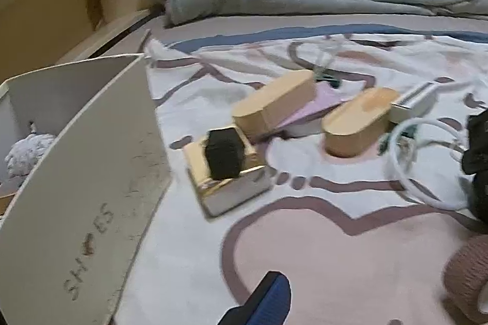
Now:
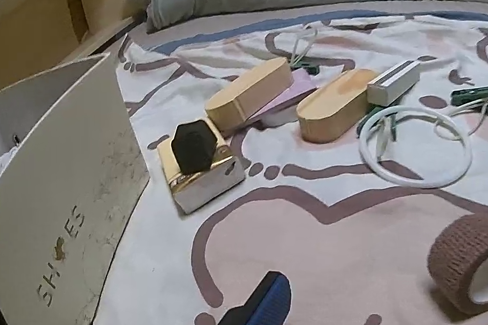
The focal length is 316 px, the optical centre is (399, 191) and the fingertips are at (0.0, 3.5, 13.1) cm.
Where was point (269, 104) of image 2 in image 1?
[294, 115]
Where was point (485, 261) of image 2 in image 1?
out of view
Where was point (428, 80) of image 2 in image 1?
[446, 102]
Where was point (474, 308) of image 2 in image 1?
[482, 317]
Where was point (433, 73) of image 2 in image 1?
[451, 96]
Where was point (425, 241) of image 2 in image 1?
[441, 256]
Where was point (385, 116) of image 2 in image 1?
[406, 135]
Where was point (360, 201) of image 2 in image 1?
[384, 217]
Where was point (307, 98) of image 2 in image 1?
[332, 112]
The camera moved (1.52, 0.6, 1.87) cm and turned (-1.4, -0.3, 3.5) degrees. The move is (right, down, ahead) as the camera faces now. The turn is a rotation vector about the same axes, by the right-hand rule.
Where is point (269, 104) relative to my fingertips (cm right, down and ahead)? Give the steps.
In image 1: (294, 115)
Lens distortion: too large to triangulate
Depth: about 24.6 cm
Right of the camera: about -11.1 cm
Down from the camera: about -7.4 cm
Offset = (right, down, depth) - fingertips = (-11.1, -7.4, 24.6) - (0.0, 3.5, 13.1) = (-11.1, -10.9, 11.5) cm
If I closed now, would that point be between the fingertips? no
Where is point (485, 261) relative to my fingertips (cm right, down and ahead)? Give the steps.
In image 1: out of view, so can't triangulate
Depth: about 12.6 cm
Right of the camera: about 3.6 cm
Down from the camera: about 3.0 cm
Offset = (right, down, depth) - fingertips = (3.6, 3.0, 12.6) - (0.0, 3.5, 13.1) = (3.6, -0.5, -0.5) cm
If I closed now, would that point be between the fingertips? maybe
